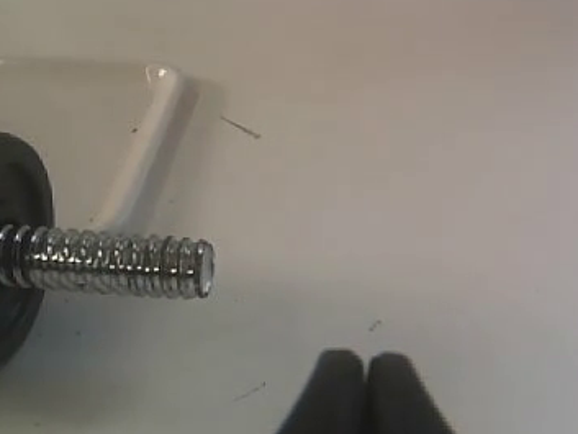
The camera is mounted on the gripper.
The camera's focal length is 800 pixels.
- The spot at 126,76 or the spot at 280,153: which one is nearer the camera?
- the spot at 280,153
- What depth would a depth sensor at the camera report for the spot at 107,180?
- ~17.5 inches
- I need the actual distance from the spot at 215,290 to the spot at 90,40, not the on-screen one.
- ~11.7 inches
